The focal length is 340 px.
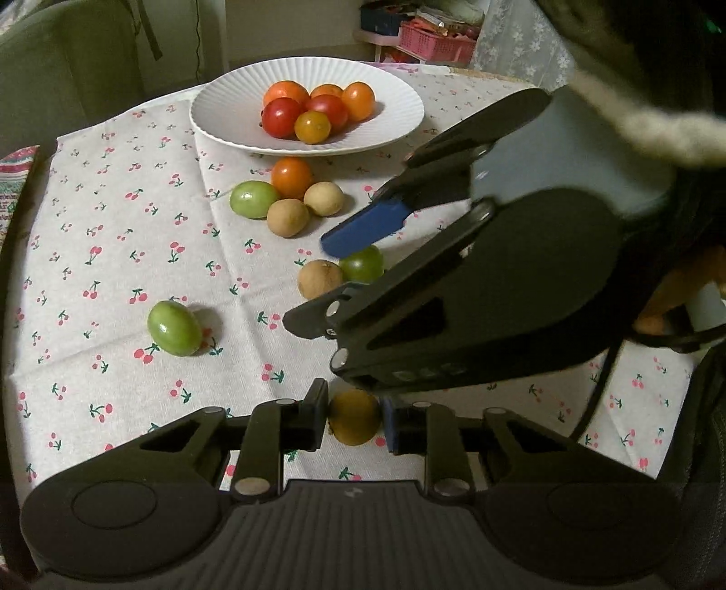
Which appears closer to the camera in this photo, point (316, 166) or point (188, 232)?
point (188, 232)

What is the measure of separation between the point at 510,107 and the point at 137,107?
1.361 ft

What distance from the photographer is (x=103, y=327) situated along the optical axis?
0.583 feet

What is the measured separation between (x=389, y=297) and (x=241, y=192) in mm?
166

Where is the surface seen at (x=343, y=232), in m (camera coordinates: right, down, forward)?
(-0.004, -0.038, 0.163)

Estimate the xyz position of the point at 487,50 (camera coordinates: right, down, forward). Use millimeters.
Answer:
(472, -917, 855)

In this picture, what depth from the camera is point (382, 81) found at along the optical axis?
29.8 centimetres

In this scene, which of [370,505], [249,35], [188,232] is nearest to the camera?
[370,505]

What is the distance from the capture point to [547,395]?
18.6 centimetres

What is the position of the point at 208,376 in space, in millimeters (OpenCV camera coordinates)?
(-80, 36, 174)

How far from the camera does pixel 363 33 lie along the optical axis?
103.3cm

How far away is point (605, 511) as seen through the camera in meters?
0.043

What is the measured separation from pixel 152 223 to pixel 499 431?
0.854 feet

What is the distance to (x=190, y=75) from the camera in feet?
2.863

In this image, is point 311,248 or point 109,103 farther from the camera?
point 109,103

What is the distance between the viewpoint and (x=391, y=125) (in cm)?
26.1

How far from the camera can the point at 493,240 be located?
0.079 meters

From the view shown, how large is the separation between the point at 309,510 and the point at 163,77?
131.4cm

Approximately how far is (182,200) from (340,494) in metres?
0.253

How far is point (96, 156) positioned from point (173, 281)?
0.744ft

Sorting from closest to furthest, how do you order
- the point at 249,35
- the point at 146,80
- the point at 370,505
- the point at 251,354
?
the point at 370,505 < the point at 251,354 < the point at 146,80 < the point at 249,35

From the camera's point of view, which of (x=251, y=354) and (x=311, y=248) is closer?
(x=251, y=354)

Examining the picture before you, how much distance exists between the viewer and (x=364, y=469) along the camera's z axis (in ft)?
0.516
